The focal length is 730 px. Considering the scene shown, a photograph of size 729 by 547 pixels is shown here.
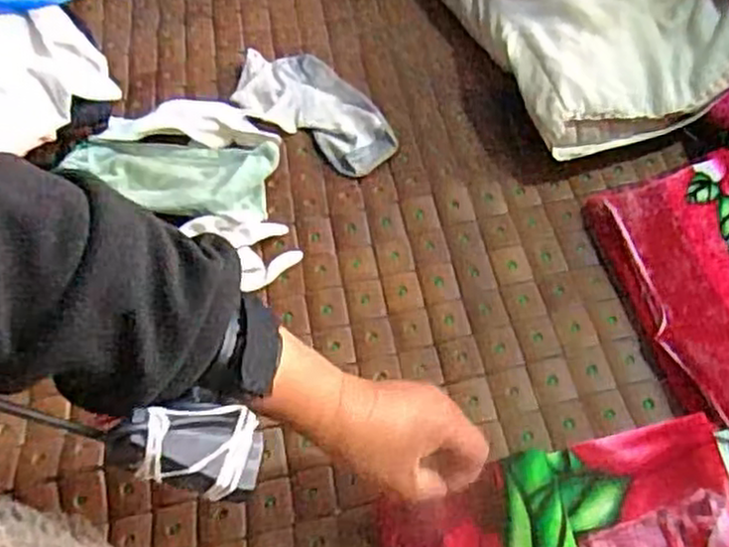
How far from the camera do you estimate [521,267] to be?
0.606 meters

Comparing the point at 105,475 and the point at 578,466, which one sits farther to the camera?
the point at 105,475

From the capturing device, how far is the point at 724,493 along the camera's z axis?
1.470ft

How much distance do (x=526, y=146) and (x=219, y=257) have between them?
0.382m

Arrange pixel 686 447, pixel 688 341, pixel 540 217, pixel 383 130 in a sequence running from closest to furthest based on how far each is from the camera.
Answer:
pixel 686 447
pixel 688 341
pixel 540 217
pixel 383 130

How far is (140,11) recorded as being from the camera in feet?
2.893

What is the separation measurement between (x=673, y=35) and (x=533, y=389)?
1.206ft

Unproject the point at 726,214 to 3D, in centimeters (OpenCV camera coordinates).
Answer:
(29.9, -4.8, 56.9)

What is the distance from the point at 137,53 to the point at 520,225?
0.505 metres

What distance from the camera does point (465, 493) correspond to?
1.566ft

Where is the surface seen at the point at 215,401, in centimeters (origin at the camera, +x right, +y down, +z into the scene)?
(-7.1, 6.3, 37.7)

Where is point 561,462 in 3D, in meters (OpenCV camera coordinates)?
(0.137, 0.130, 0.497)

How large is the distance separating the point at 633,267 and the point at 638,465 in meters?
0.162

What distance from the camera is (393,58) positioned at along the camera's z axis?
781 millimetres

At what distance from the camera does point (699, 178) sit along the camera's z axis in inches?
22.85

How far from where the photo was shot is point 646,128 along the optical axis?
629 mm

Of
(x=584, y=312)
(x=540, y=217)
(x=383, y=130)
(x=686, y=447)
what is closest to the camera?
(x=686, y=447)

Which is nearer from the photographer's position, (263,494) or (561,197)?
(263,494)

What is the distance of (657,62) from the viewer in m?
0.633

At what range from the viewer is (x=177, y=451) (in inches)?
14.44

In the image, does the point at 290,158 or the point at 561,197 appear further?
the point at 290,158

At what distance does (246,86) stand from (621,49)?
1.249 feet

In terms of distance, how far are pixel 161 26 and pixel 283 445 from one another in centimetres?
54.1
